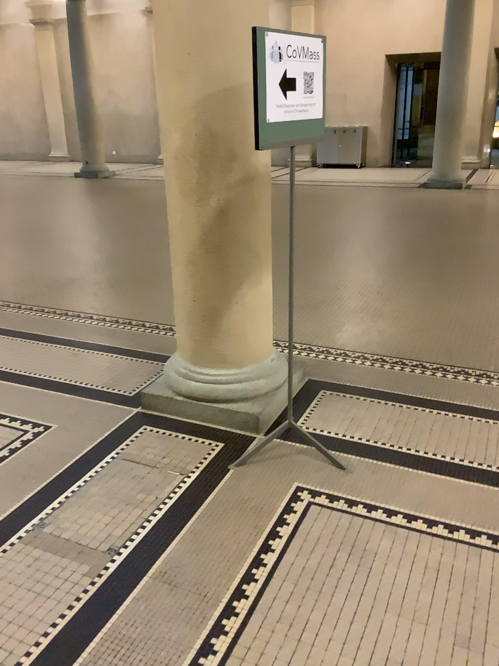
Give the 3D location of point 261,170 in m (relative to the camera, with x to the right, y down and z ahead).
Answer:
(0.06, -0.79, 2.83)

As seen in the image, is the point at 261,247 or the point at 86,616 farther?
the point at 261,247

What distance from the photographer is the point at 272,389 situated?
3.19 m

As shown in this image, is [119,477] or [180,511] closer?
[180,511]

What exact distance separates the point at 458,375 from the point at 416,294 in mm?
1550

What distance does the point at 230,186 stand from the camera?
2783 millimetres

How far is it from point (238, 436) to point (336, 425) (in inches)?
20.3

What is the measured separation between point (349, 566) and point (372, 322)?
8.43ft

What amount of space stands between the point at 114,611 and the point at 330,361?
2.23 metres

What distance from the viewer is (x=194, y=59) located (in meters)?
2.59

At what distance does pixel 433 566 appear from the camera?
2.12 m

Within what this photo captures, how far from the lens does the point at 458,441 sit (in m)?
2.88

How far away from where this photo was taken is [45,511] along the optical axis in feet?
8.06

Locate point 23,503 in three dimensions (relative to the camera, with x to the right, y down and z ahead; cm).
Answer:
(-96, 72, 251)

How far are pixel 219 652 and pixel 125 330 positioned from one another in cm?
285

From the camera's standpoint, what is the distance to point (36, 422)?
3.16 m

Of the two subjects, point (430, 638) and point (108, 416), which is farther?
point (108, 416)

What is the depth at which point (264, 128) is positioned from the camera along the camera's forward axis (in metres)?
2.14

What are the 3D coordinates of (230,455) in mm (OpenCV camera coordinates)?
(-89, 584, 2809)

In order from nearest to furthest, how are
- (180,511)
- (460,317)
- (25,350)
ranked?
(180,511)
(25,350)
(460,317)

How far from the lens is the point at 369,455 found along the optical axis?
2786 mm

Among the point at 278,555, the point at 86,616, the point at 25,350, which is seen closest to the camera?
the point at 86,616

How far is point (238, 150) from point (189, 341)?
3.36 feet
